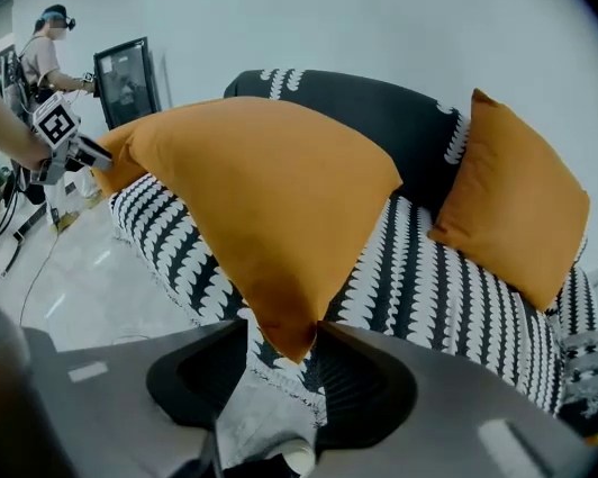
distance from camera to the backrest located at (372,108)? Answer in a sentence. The range from the camera to the backrest located at (372,108) is 36.9 centimeters.
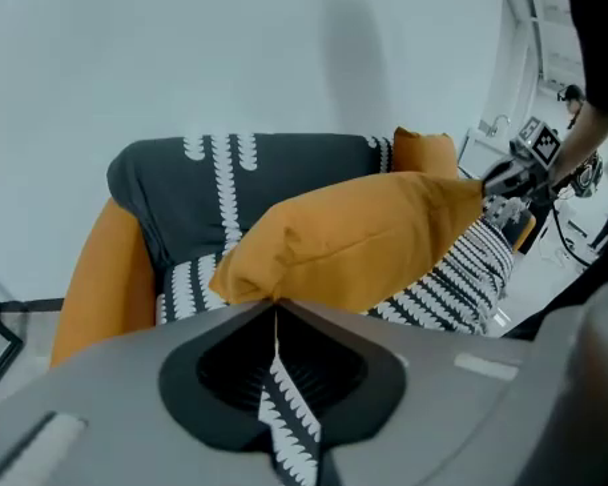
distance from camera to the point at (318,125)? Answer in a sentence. The range from the camera to the point at (318,125) is 53.8 centimeters.
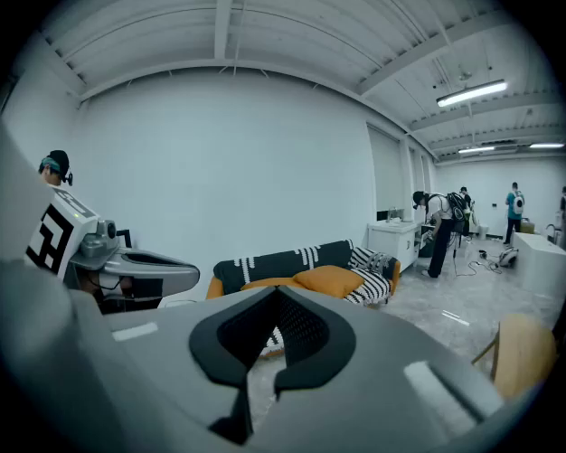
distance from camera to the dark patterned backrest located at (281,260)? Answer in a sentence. The range from the camera to the dark patterned backrest located at (281,260) is 129.9 centimeters.
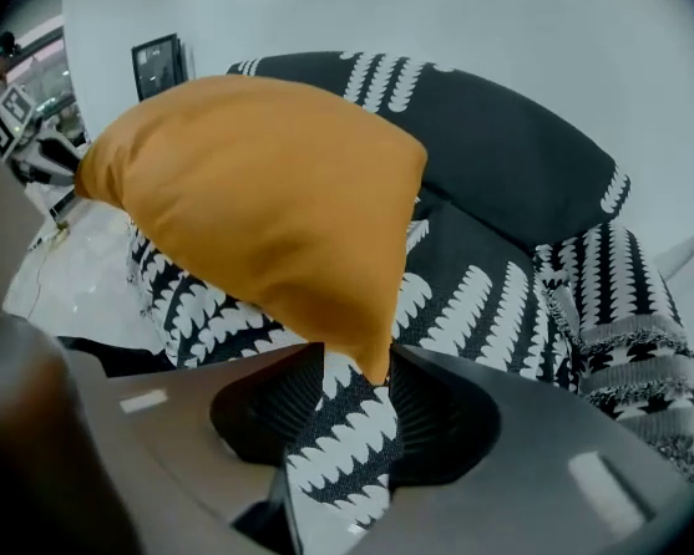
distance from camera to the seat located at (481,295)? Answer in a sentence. The range from the camera to the seat located at (481,295) is 24.2 centimeters.
